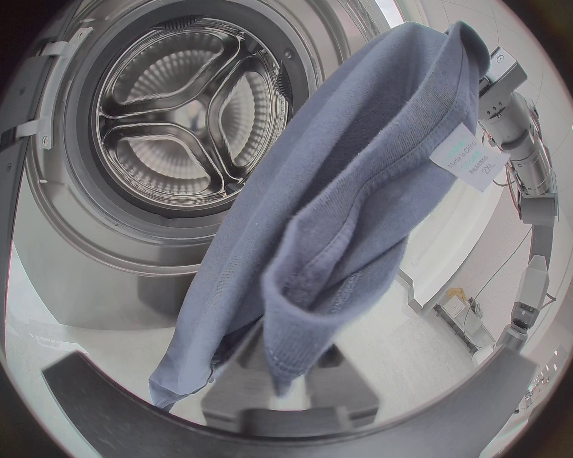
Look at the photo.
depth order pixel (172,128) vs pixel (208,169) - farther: Pixel (208,169)
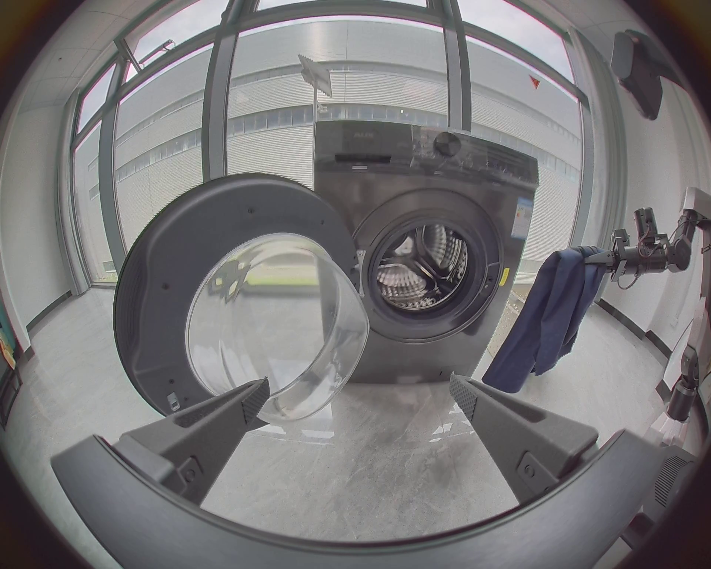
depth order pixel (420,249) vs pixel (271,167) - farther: Pixel (271,167)
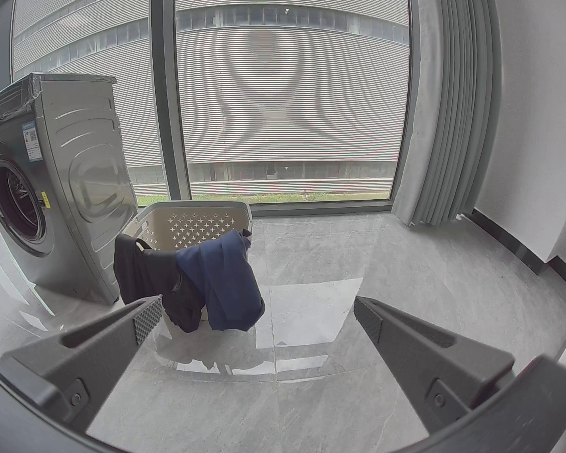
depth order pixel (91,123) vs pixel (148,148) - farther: Pixel (148,148)
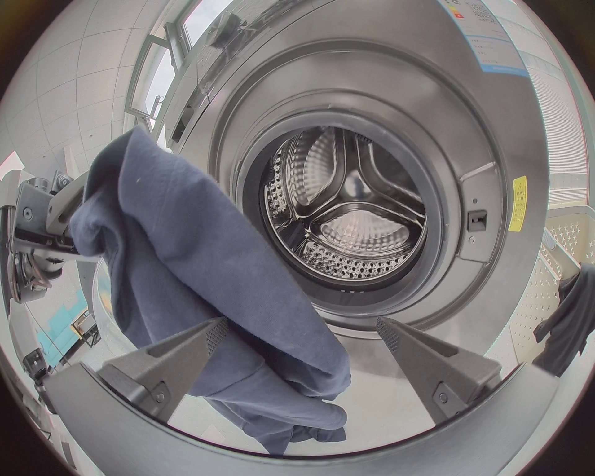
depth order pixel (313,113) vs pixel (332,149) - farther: Pixel (332,149)
